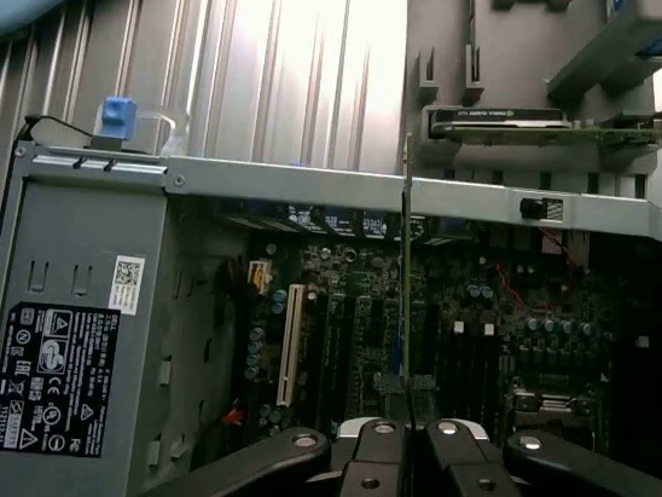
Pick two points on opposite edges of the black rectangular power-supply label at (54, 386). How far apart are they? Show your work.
Actual size ≈ 6.4 cm
Edge pixels: (49, 453), (62, 305)
Size in the image = √((62 - 49)² + (453 - 305)²) = 149 px
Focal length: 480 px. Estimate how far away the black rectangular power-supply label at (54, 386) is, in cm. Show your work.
Depth = focal length × actual size / size in the image = 480 × 6.4 / 149 = 20.6 cm
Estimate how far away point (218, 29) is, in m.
0.401
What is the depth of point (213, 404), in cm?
31.1
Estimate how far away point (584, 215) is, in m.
0.218
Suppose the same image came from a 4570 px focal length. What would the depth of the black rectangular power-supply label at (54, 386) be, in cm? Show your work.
Depth = focal length × actual size / size in the image = 4570 × 6.4 / 149 = 196.3 cm
